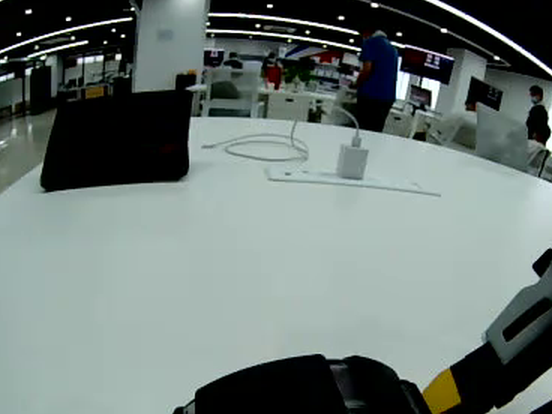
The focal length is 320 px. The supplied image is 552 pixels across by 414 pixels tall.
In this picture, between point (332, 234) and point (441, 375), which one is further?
point (332, 234)

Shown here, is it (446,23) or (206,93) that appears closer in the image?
(206,93)

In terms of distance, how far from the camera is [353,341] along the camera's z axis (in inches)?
7.30

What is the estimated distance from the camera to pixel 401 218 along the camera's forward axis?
1.259ft

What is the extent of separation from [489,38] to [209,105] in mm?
4953

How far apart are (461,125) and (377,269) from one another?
2.653m

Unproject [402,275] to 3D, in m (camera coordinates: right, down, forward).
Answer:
(0.111, 0.058, 0.261)

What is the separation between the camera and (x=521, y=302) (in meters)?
0.107

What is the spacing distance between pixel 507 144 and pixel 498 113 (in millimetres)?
174

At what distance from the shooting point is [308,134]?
2.778 ft

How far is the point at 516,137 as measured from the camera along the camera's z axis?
136.9 cm

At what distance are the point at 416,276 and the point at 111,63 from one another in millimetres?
6331

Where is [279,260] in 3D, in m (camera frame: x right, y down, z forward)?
(0.003, 0.045, 0.267)

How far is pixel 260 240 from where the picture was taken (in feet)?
0.969

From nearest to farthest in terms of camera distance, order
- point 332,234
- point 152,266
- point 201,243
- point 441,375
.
1. point 441,375
2. point 152,266
3. point 201,243
4. point 332,234

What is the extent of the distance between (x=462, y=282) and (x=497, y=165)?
3.790ft

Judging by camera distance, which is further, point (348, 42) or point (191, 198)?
point (348, 42)

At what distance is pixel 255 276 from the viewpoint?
24.2cm

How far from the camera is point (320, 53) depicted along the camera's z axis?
5.622m

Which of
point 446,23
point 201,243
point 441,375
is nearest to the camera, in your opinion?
point 441,375

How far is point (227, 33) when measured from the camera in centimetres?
562.1

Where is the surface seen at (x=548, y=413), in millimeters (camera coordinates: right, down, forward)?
(99, 71, 66)

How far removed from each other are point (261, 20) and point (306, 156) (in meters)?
6.180
